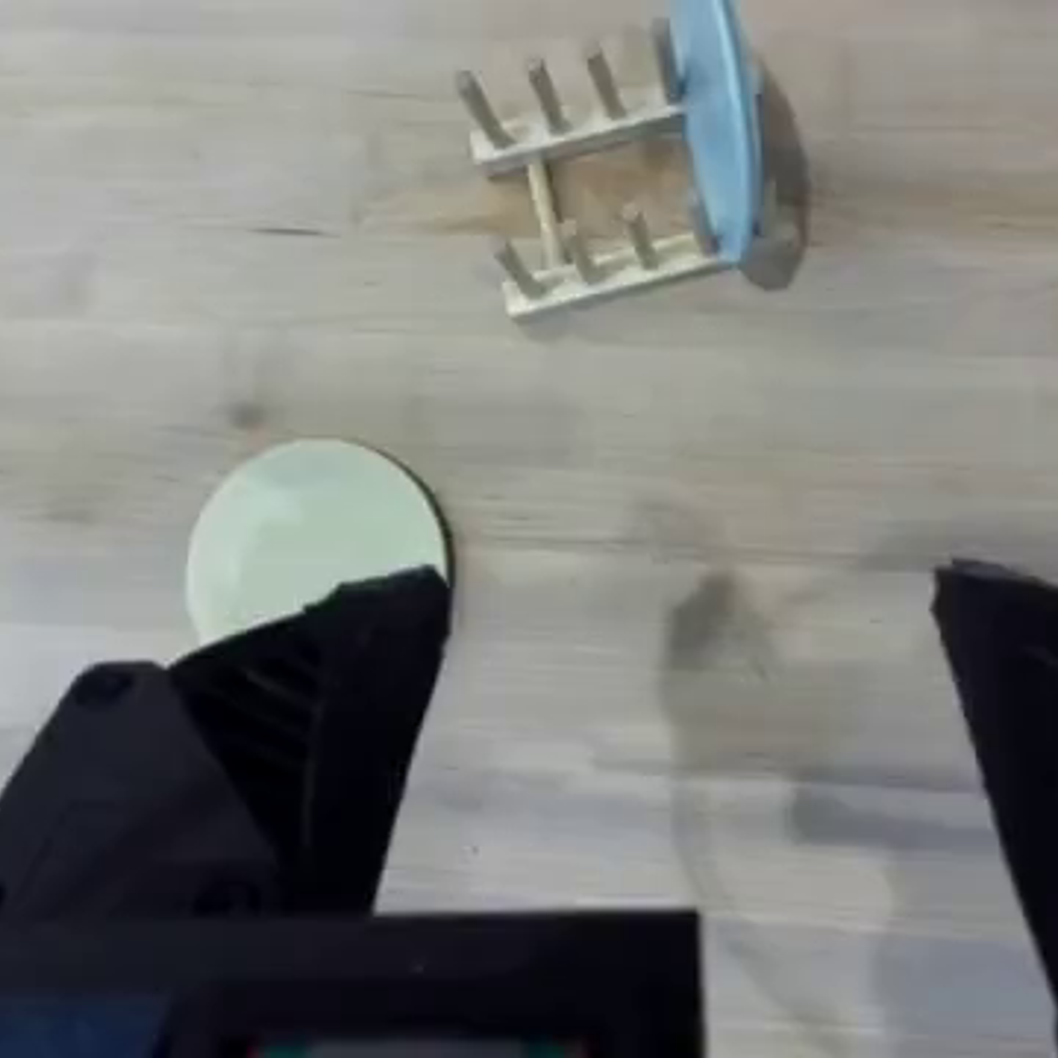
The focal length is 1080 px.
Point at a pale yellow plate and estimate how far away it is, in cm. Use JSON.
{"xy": [321, 518], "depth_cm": 46.8}
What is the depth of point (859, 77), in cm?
46.2
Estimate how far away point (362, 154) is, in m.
0.480
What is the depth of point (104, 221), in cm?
49.0
